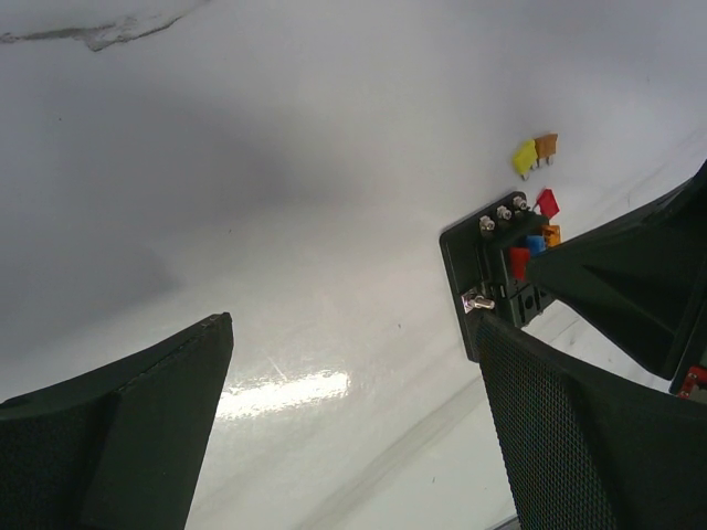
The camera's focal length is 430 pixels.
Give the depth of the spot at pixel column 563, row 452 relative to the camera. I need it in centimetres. 8.8
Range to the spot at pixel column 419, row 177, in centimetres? 21.8
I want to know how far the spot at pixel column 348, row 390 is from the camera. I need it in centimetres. 21.6
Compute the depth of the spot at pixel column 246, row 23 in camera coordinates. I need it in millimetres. 162
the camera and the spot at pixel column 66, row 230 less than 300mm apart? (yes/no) Yes.
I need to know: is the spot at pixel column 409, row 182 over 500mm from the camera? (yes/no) No.
